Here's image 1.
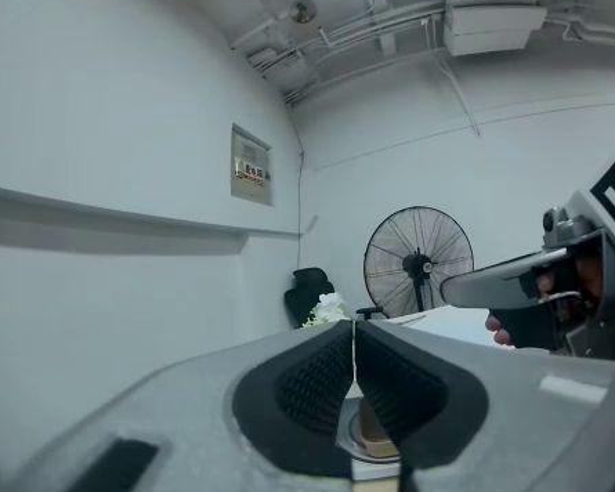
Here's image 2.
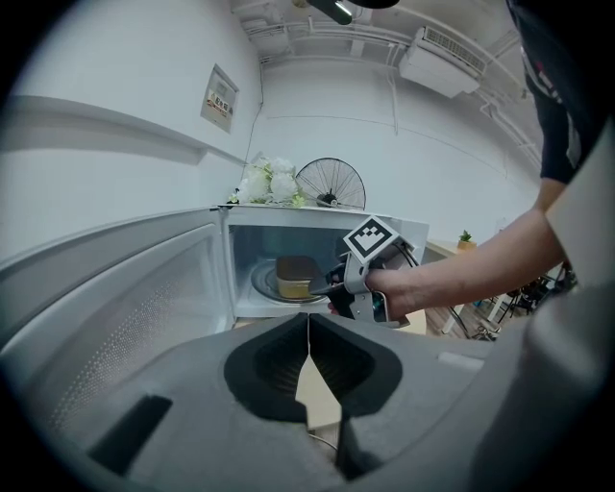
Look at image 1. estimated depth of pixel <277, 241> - 1.71m.
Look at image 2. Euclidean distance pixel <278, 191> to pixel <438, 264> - 0.26m.
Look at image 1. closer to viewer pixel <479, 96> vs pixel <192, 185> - Pixel <192, 185>.
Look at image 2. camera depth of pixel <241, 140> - 1.30m.
